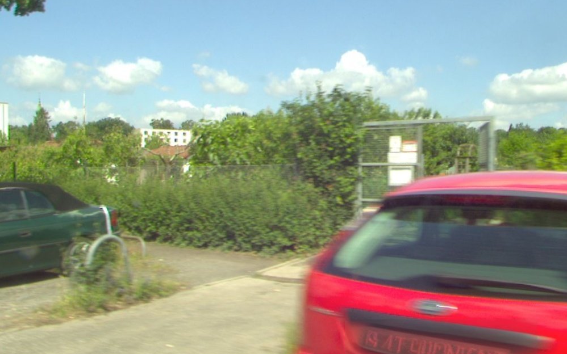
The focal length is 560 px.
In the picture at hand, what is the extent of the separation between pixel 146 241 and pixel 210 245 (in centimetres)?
186

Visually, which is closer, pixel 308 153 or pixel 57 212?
pixel 57 212

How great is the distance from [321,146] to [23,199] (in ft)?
18.0

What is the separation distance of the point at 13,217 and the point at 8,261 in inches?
24.3

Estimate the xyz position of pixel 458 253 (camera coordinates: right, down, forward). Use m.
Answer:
(1.20, 0.51, 3.78)

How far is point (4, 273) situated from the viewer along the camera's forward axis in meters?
7.35

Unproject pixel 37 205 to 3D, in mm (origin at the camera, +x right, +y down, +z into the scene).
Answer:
(-3967, 441, 9235)

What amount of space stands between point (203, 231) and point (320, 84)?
22.7ft

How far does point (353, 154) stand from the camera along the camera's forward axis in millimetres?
11311

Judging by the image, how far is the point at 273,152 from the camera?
40.1 ft

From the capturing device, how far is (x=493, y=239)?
11.2ft

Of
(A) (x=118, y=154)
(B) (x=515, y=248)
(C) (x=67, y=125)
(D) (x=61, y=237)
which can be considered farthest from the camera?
(C) (x=67, y=125)

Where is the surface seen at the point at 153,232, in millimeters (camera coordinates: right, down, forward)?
(-2748, 1128, 12064)

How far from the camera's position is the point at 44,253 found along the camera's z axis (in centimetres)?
780

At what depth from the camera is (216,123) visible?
55.1 feet

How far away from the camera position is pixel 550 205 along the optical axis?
2.38m

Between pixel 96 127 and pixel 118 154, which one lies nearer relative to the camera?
pixel 118 154

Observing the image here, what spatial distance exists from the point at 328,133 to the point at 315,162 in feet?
2.02

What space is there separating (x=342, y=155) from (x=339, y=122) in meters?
0.91

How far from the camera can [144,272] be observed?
8.62 metres

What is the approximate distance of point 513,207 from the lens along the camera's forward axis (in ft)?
7.93

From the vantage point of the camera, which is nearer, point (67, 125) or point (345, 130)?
point (345, 130)

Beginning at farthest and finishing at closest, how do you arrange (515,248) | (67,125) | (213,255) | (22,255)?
(67,125), (213,255), (22,255), (515,248)
